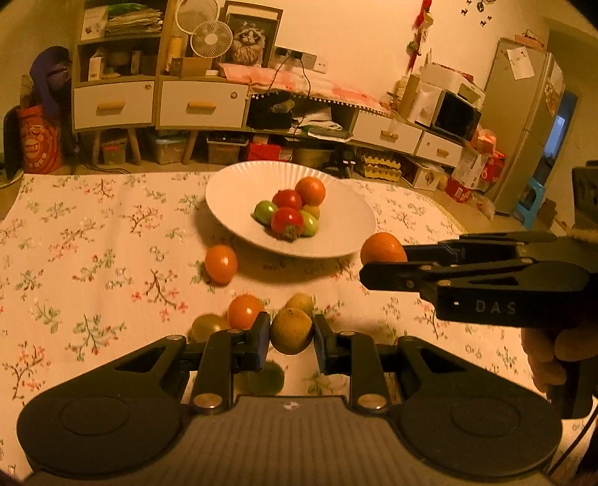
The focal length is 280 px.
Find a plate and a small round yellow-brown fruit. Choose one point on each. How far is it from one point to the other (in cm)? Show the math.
Plate: pixel (336, 239), depth ≈ 32.1 cm
Small round yellow-brown fruit: pixel (290, 334), depth ≈ 13.0 cm
Gap in the image plane ≈ 7.8 cm
Depth gap = 32.1 − 13.0 = 19.1 cm
Total distance = √(gap in the image plane² + depth gap²) = √(7.8² + 19.1²) = 20.6 cm
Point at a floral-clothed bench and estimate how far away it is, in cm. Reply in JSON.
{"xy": [93, 239], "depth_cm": 25.4}
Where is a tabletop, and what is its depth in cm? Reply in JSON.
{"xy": [75, 261], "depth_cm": 22.4}
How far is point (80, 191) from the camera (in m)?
0.307
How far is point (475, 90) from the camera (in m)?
1.209
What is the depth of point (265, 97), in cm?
104.2
